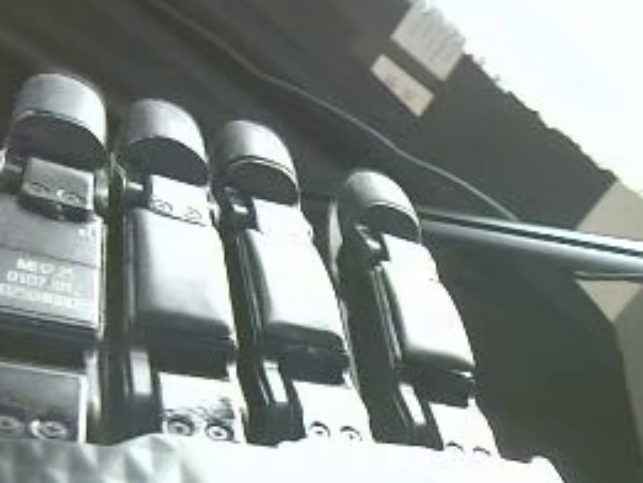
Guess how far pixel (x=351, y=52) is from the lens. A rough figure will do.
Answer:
1.04 metres
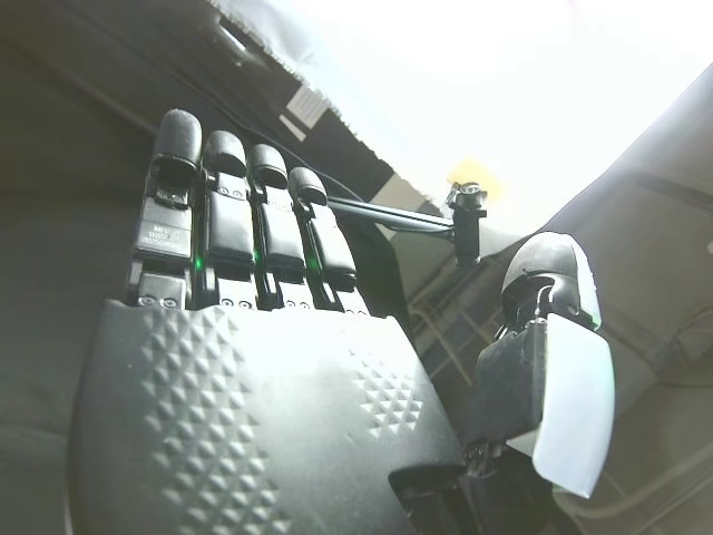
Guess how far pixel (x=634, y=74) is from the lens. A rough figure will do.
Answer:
0.58 metres
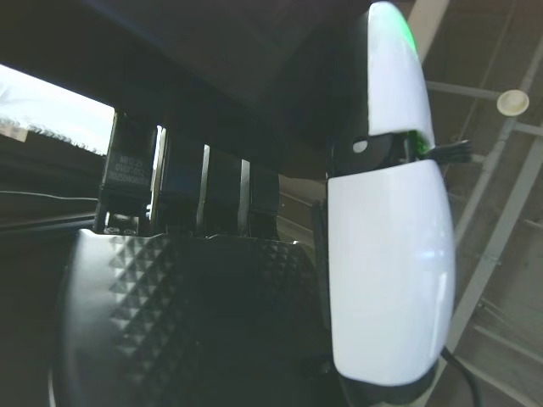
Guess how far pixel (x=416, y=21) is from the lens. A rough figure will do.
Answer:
1.97 metres
